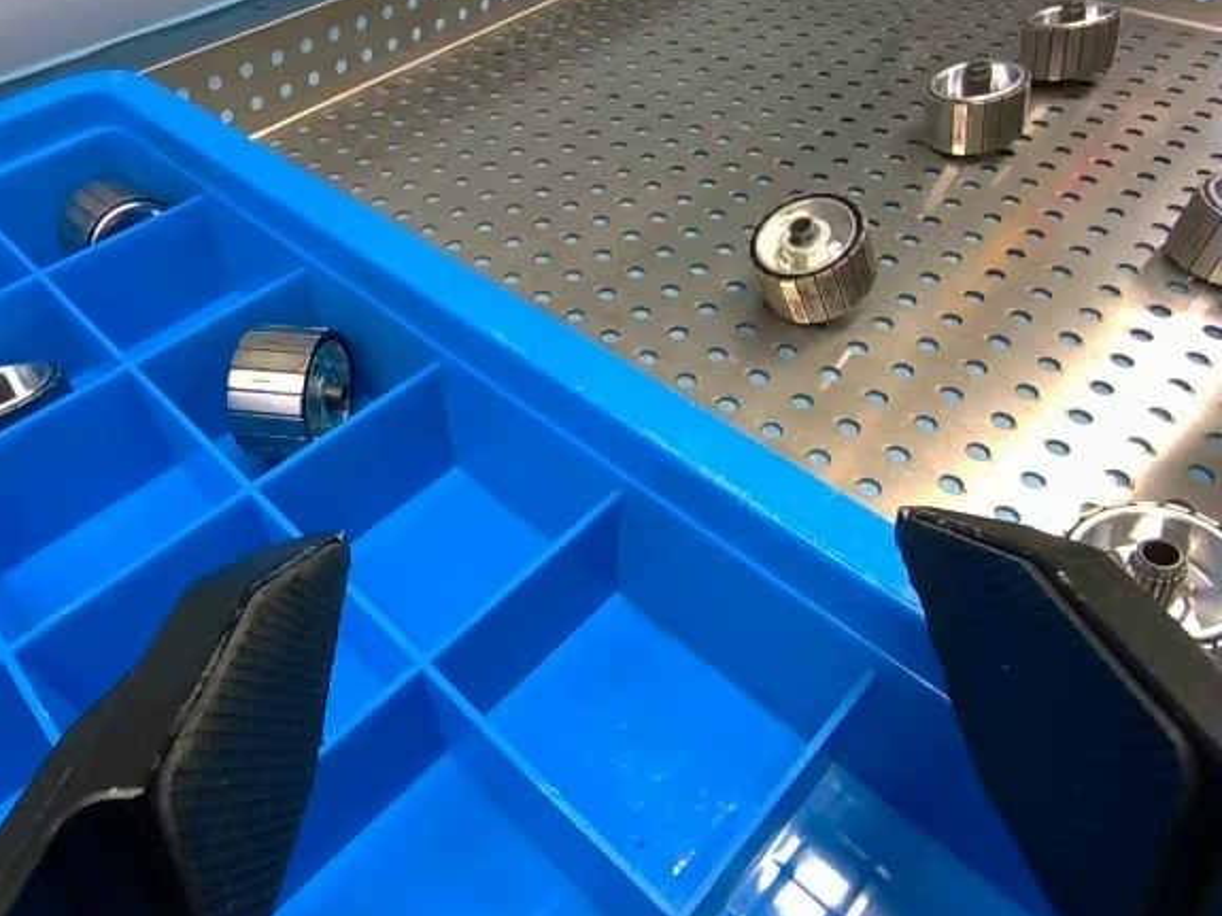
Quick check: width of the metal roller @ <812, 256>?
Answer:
3.9 cm
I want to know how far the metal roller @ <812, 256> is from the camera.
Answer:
28.6 cm
